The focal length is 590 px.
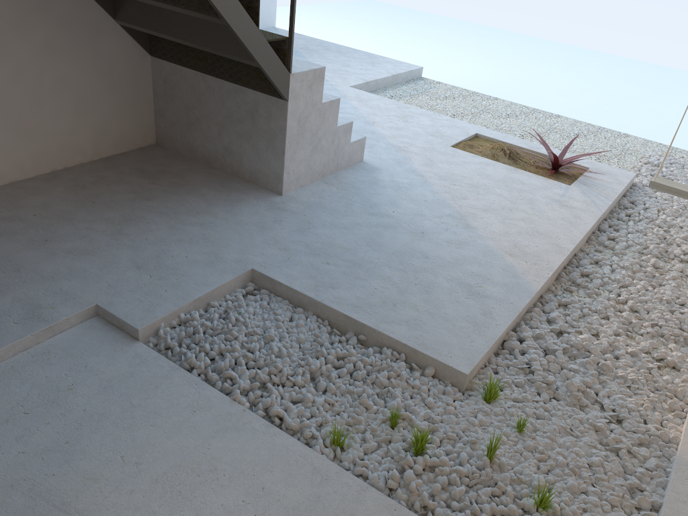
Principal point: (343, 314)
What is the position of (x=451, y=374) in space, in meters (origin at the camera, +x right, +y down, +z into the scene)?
(0.46, 0.26, 2.53)

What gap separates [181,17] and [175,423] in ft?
7.53

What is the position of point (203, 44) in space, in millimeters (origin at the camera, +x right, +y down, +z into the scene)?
(-762, -1463, 3212)

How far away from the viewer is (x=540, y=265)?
336cm

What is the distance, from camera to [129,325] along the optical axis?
249cm

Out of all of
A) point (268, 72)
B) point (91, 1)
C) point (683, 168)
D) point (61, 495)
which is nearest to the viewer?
point (61, 495)

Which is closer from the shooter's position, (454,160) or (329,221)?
(329,221)

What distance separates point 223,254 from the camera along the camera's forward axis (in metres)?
3.04

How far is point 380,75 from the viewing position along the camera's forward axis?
6.59 metres

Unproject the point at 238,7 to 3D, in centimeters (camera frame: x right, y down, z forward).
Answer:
(-50, -144, 278)

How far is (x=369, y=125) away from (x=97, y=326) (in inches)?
130

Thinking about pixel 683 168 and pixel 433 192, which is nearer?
pixel 433 192

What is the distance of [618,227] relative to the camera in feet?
13.6

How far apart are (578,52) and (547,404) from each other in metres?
14.1

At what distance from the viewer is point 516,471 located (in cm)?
218

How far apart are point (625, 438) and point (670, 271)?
1786 millimetres

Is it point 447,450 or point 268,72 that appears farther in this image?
point 268,72

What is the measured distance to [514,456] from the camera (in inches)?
88.3

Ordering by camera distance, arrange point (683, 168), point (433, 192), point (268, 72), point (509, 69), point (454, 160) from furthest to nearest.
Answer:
point (509, 69)
point (683, 168)
point (454, 160)
point (433, 192)
point (268, 72)

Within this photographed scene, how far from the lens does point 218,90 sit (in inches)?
143

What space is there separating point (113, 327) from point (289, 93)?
1674 mm

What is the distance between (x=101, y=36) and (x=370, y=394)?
8.95 ft

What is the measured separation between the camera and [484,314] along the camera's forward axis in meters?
2.87
